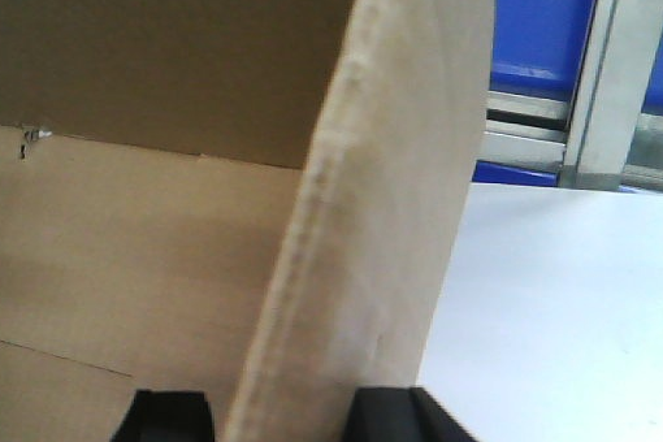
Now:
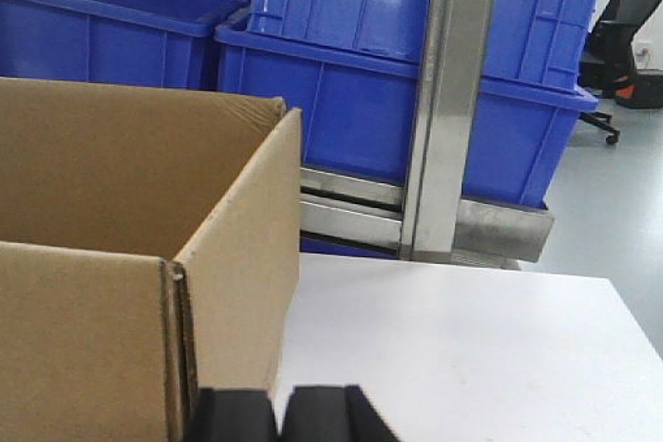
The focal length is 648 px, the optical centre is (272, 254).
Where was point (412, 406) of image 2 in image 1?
[571, 378]
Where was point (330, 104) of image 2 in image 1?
hidden
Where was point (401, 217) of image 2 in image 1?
[565, 138]
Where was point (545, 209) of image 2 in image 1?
out of view
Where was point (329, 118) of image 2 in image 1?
hidden
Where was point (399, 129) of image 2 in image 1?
[569, 36]
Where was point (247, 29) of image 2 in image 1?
out of view
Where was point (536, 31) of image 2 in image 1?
out of view
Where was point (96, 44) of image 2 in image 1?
out of view
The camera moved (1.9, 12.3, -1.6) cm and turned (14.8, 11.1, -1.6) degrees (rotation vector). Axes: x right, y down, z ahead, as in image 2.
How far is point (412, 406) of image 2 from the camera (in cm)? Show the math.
In image 1: (571, 378)
Lens distortion: small
With the camera's turn undone = (571, 378) rotated by (-14.8, -11.1, 1.6) degrees = (442, 557)
Shift in y = 557 − 406 = 151 px
Pixels from centre = 557 − 254 = 303 px
Depth = (focal length × move down − pixels from centre × move ahead) ÷ shift = (648 × 12.3 − 303 × (-1.6)) ÷ 151 = (7970.4 − (-484.8)) ÷ 151 = 8455.2 ÷ 151 = 56.0 cm
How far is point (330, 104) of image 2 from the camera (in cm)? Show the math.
In image 1: hidden, so can't triangulate
Depth ≈ 81.9 cm
